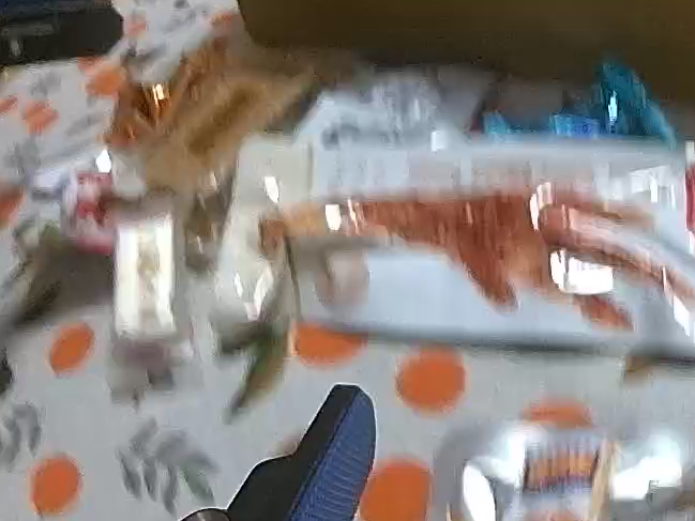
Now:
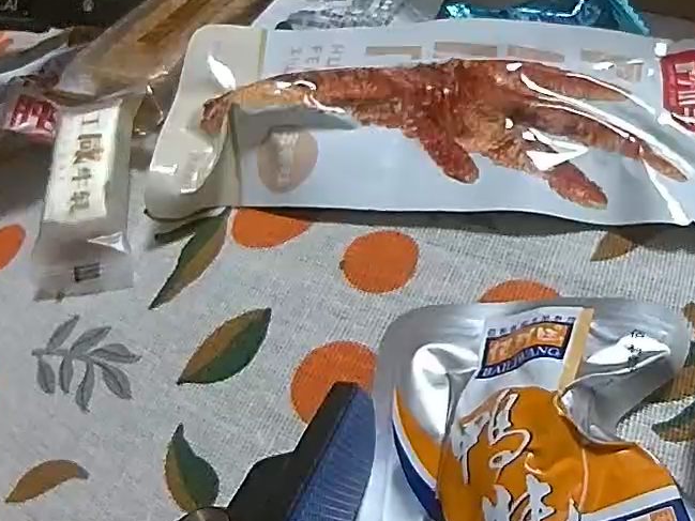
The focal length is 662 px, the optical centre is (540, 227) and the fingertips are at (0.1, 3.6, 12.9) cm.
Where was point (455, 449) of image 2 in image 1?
out of view
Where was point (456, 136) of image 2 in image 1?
[496, 260]
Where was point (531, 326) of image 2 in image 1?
[564, 454]
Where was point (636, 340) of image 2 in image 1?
[655, 466]
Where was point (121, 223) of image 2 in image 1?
[187, 331]
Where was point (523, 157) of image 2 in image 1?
[556, 282]
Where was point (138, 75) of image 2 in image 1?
[189, 182]
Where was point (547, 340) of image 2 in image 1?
[578, 470]
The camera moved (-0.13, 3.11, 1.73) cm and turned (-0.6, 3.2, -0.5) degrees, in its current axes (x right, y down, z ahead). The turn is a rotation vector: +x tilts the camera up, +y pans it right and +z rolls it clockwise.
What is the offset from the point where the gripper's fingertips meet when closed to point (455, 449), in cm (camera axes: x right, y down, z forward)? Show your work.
Same point in image 1: out of view, so can't triangulate
Depth ≈ 11.1 cm
Right of the camera ≈ -1.5 cm
Down from the camera ≈ 3.9 cm
Offset = (right, down, depth) − fingertips = (-1.5, 3.9, 11.1) − (0.1, 3.6, 12.9) = (-1.6, 0.3, -1.8) cm
Between the fingers? yes
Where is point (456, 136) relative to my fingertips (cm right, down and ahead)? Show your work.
Same point in image 1: (496, 260)
Lens distortion: small
Without the rotation = (496, 260) rotated by (0.6, -3.2, 0.5) degrees = (458, 253)
Disparity in y = 253 − 136 = 117 px
Pixels from centre = 253 − 227 = 26 px
Depth = (focal length × move down − pixels from centre × move ahead) ÷ disparity = (662 × 3.11 − 26 × 1.73) ÷ 117 = (2058.82 − 44.98) ÷ 117 = 2013.84 ÷ 117 = 17.2 cm
Right of the camera = (x − centre x) × depth ÷ focal length = (456 − 540) × 17.2 ÷ 662 = -2.2 cm
Down from the camera = (y − centre y) × depth ÷ focal length = (136 − 227) × 17.2 ÷ 662 = -2.4 cm
Offset = (right, down, depth) − fingertips = (-2.2, -2.4, 17.2) − (0.1, 3.6, 12.9) = (-2.3, -6.0, 4.3) cm
Between the fingers? no
